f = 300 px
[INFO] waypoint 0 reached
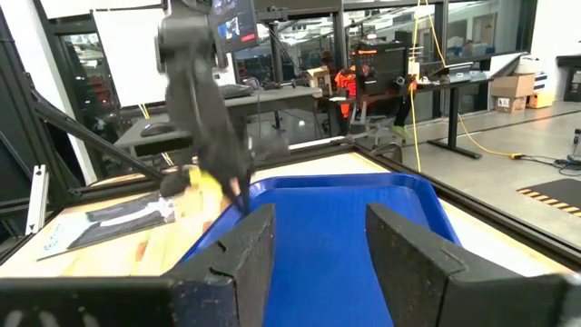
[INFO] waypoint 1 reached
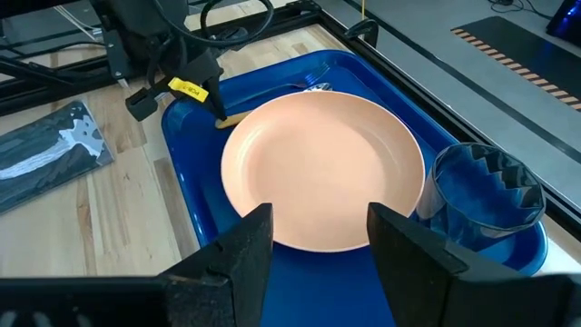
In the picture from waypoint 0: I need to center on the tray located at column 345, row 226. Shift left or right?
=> right
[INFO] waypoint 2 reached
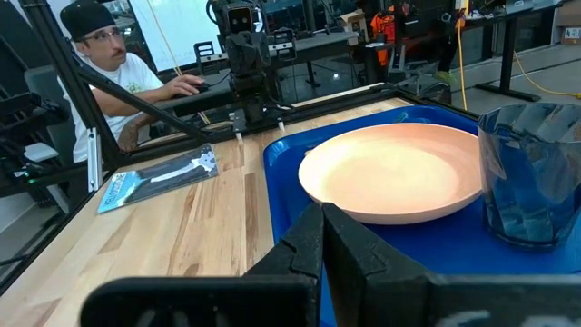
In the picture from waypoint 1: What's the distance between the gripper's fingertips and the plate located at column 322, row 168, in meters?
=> 0.285 meters
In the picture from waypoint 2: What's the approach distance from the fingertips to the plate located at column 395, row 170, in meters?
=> 0.302 meters
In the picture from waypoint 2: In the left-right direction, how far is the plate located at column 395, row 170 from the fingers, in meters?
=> right 0.132 meters
